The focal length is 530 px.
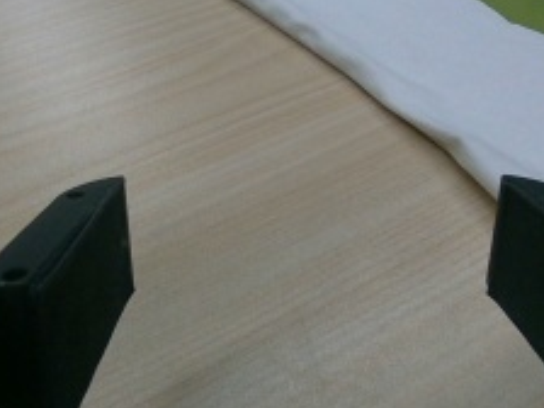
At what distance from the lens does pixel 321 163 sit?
0.548 feet

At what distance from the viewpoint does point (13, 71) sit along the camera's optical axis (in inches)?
8.03

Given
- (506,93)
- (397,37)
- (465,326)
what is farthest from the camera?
(397,37)

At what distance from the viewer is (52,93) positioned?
0.637 ft

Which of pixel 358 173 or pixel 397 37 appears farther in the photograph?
pixel 397 37

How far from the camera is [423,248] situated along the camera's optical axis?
0.477 feet

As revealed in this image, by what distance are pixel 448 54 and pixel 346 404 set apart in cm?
13.7

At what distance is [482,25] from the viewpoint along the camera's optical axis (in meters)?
0.208

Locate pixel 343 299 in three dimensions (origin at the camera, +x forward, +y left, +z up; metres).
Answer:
(0.136, -0.018, -0.024)

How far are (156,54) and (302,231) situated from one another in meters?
0.105

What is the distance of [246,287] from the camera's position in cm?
14.0

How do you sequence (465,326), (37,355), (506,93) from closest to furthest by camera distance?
(37,355) < (465,326) < (506,93)

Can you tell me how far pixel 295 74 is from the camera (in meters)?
0.198

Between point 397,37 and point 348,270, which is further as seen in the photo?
point 397,37

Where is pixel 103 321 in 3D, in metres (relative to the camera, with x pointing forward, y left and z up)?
(0.088, 0.028, -0.019)

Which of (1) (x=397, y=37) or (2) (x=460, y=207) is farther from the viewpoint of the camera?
(1) (x=397, y=37)

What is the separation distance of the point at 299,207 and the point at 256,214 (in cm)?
1.3

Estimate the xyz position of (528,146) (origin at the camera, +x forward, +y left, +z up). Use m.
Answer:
(0.165, -0.081, 0.018)

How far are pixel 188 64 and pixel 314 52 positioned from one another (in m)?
0.050

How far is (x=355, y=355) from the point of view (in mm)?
127

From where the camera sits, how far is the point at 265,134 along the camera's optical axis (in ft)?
0.579

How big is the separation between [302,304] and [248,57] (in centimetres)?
11.0

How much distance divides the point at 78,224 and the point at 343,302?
7.6 cm
